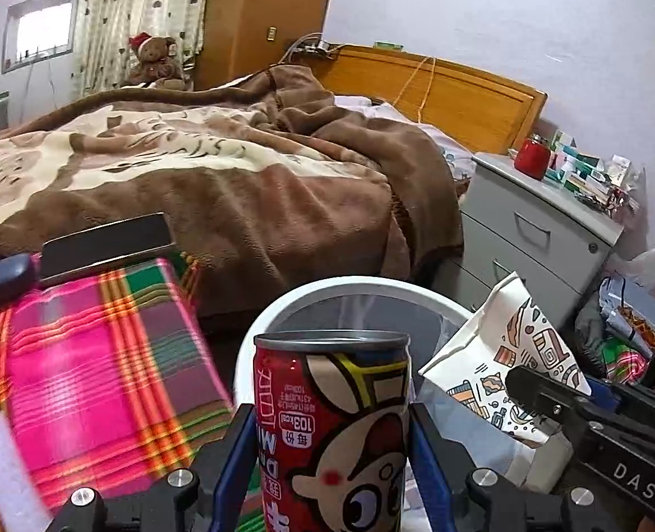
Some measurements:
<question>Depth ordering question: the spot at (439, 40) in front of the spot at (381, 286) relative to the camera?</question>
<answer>No.</answer>
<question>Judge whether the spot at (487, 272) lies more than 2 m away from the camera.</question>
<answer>No.</answer>
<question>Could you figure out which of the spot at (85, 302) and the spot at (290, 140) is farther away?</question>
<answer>The spot at (290, 140).</answer>
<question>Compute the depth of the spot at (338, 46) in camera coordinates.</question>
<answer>1.560 m.</answer>
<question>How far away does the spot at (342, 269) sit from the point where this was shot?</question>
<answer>0.699 m.</answer>
